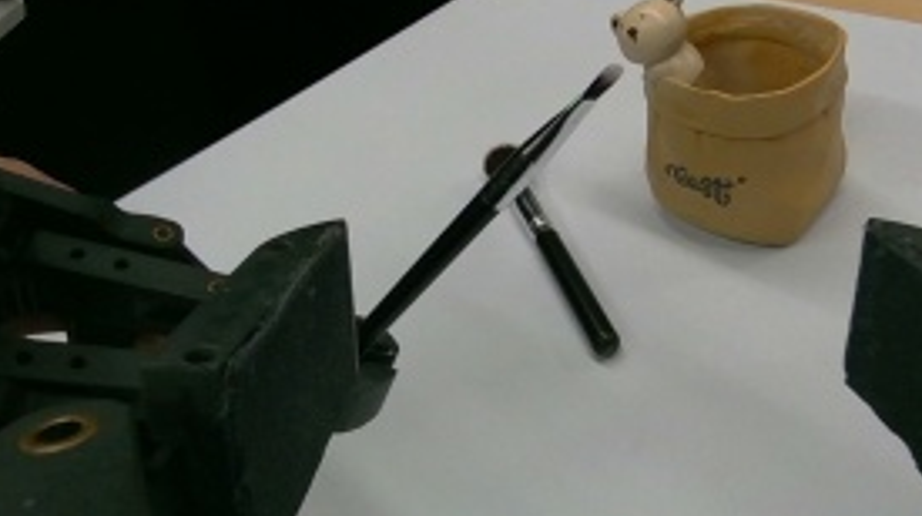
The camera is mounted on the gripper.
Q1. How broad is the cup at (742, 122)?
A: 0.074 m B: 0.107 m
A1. A

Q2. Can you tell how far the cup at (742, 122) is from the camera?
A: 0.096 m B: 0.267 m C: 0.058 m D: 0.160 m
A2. B

